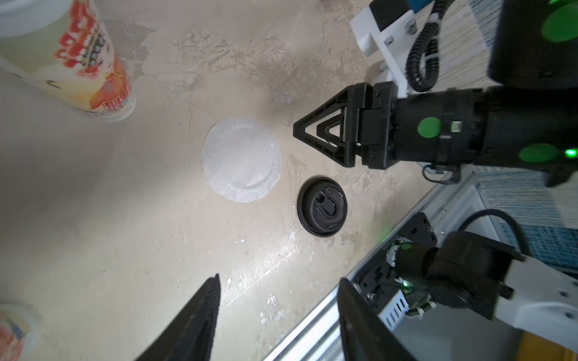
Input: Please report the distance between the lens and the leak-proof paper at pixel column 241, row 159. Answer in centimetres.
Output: 29.0cm
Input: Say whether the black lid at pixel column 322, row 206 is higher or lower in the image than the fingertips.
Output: higher
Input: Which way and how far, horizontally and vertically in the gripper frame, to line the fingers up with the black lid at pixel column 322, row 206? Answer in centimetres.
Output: 6.8cm right; 9.5cm down
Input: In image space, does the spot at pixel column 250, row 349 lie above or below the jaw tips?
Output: below
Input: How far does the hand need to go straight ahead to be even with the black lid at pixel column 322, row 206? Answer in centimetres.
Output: 19.8cm
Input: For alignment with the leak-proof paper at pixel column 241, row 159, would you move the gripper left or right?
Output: left
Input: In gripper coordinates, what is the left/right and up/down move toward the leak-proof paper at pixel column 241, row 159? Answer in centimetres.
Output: 5.4cm left; 2.4cm down
